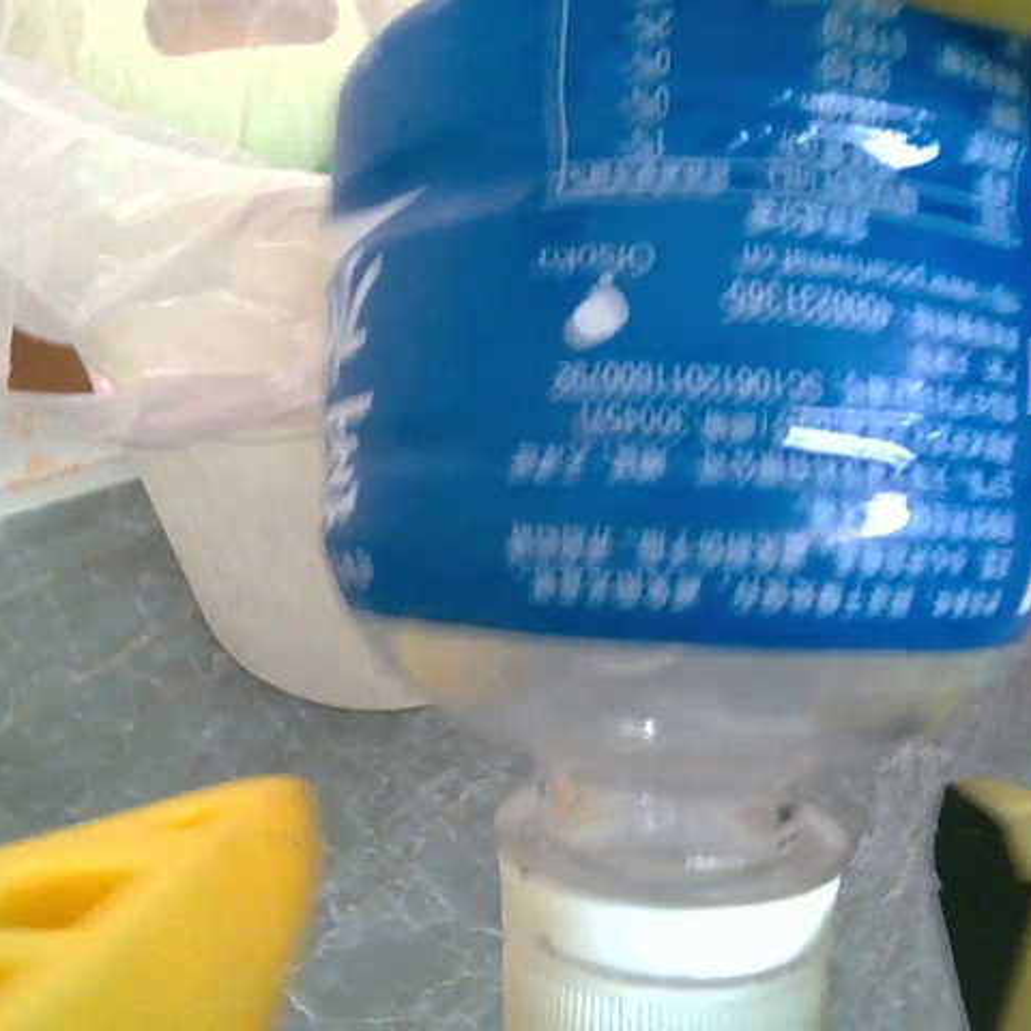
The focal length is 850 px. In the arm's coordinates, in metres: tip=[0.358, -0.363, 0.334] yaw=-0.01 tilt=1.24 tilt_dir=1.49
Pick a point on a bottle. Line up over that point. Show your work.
Bottle: pixel (701, 346)
Spot straight below the gripper: (614, 830)
Offset right in the image ≈ -0.002 m
Offset up in the image ≈ 0.018 m
Image right, in the arm's axes = (cos(yaw), sin(yaw)) = (cos(-0.01), sin(-0.01)) = (1.000, -0.010)
Image up, in the arm's axes = (-sin(yaw), cos(yaw)) = (0.010, 1.000)
Move = offset right · image right + offset up · image up = -0.002 · (1.000, -0.010) + 0.018 · (0.010, 1.000) = (-0.002, 0.018) m
Goal = tip + move = (0.358, -0.363) + (-0.002, 0.018) = (0.356, -0.345) m
Length of the move = √((-0.002)² + 0.018²) = 0.018 m
Lined up already (within 0.02 m)? 0.018 < 0.02, so yes
